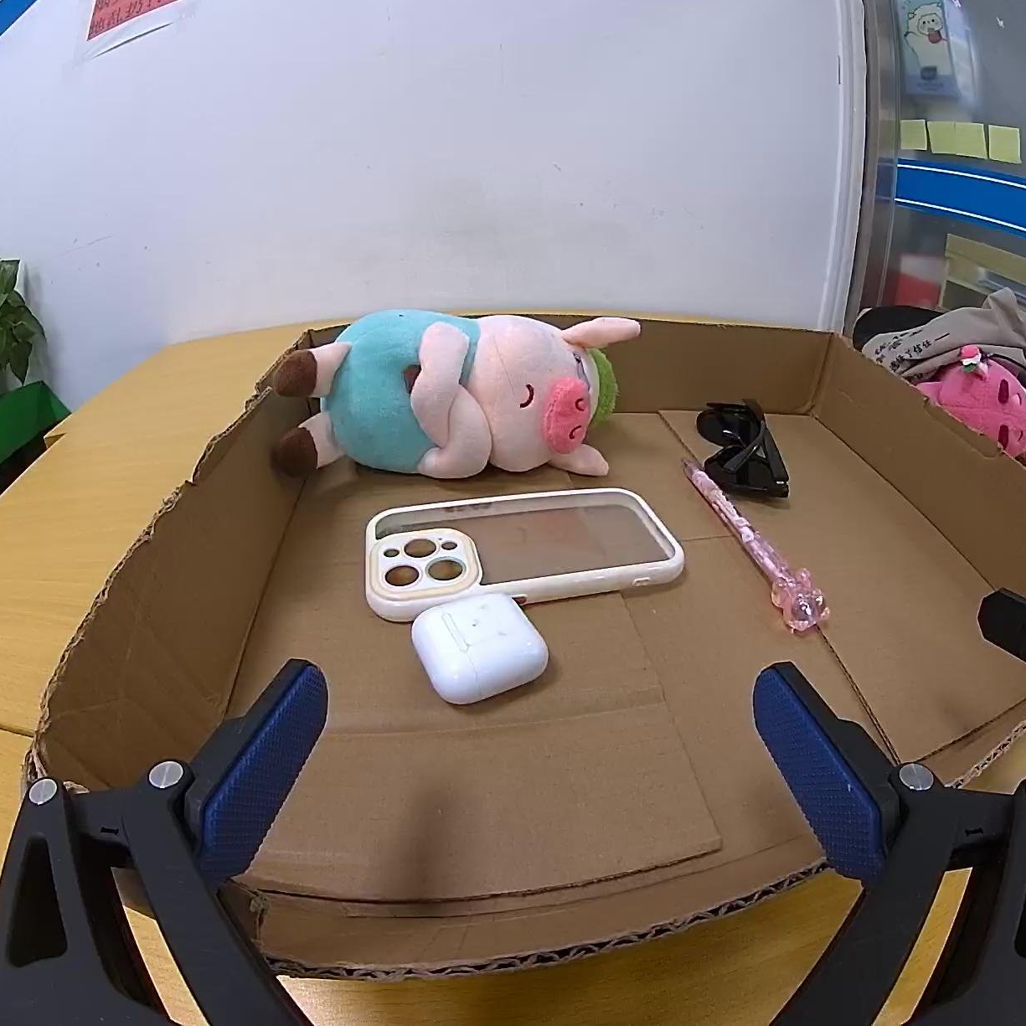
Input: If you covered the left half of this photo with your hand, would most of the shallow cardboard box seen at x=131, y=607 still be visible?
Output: No.
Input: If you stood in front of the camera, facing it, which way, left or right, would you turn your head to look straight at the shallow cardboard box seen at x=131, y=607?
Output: Right.
